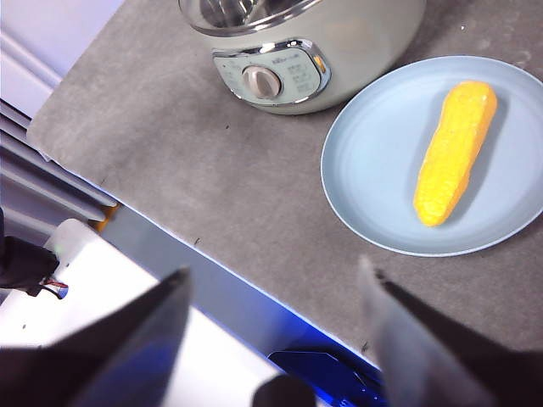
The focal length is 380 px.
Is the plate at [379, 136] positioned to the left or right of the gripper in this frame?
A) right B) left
A

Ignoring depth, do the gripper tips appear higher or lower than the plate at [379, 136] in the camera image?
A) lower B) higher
A

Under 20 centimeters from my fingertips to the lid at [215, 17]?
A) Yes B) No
B

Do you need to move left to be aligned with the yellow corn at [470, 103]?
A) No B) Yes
A

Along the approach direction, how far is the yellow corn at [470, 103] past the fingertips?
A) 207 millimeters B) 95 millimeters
A

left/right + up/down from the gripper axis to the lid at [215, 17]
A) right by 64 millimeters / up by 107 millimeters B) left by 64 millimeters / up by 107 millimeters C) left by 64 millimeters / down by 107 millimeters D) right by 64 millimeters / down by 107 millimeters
B

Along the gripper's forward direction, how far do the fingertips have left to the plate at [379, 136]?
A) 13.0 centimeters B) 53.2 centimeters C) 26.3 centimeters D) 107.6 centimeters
C

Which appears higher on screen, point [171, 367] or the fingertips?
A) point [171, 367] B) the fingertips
B

